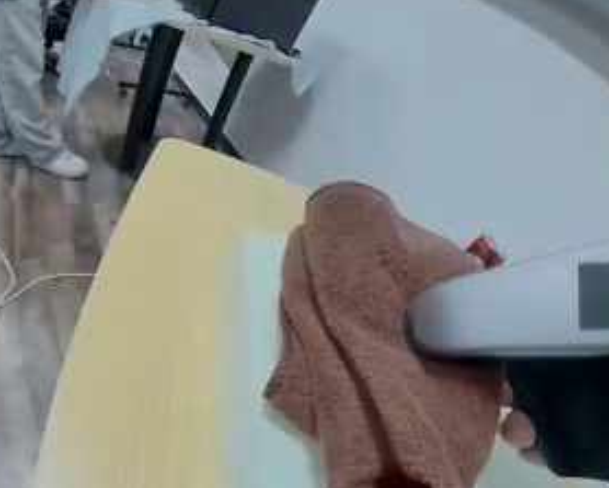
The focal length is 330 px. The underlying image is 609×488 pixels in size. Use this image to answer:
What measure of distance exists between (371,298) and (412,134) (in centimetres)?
126.9

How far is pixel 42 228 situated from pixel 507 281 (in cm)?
140.8

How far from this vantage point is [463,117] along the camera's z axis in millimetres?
1119

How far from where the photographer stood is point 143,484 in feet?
0.349

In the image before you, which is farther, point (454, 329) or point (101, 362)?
point (101, 362)

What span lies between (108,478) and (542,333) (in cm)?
17.0

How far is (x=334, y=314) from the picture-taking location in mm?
119

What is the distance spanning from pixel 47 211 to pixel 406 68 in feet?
4.800

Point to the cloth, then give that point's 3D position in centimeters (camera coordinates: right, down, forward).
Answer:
(360, 384), at (2.0, 4.6, 10.4)

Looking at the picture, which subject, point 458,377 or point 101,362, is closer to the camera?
point 458,377

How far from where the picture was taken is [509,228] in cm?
97.7

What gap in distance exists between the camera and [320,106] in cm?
159.5

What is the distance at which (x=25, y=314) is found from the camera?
31.38 inches

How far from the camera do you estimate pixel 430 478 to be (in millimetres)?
82

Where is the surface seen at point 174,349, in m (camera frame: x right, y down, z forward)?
(-0.075, 0.057, 0.174)

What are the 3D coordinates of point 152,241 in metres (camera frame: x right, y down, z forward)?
(-0.113, -0.006, 0.240)

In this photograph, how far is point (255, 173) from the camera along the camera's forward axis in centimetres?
41.5

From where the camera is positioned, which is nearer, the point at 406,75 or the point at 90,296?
the point at 90,296
